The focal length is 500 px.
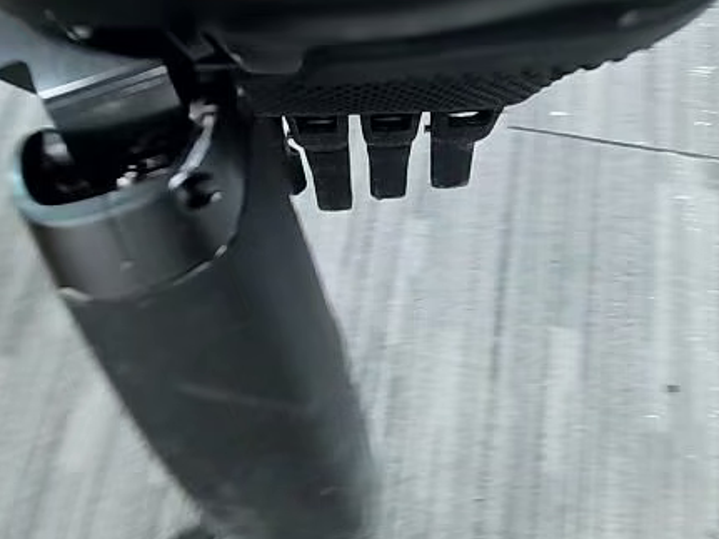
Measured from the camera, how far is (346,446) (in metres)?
0.086

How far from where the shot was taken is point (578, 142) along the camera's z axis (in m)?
0.668

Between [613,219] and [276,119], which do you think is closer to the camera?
[276,119]

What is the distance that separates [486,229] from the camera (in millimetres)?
636

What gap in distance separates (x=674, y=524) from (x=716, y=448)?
0.097 metres

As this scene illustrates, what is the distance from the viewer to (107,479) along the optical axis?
1.811 ft

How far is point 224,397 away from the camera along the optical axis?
70 millimetres

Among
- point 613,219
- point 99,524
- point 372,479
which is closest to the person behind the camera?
point 372,479

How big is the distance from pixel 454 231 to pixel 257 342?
0.584 meters

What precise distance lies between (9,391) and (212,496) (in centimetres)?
61.6

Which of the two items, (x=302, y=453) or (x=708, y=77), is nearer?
(x=302, y=453)

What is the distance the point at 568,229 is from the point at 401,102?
2.055ft

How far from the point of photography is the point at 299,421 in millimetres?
76

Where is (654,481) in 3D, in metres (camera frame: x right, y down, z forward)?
(0.322, 0.231, 0.583)

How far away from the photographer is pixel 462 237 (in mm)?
632

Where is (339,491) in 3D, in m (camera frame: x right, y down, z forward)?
(-0.004, 0.039, 0.090)

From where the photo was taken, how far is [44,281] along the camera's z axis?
596 millimetres

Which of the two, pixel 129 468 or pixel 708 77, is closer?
pixel 129 468

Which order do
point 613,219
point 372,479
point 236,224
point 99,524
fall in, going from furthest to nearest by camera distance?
1. point 613,219
2. point 99,524
3. point 372,479
4. point 236,224

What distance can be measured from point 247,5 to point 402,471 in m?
0.583

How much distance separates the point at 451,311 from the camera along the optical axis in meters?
0.612

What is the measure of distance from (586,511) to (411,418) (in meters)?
0.209

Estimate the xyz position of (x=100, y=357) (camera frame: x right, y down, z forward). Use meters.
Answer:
(-0.036, 0.012, 0.068)
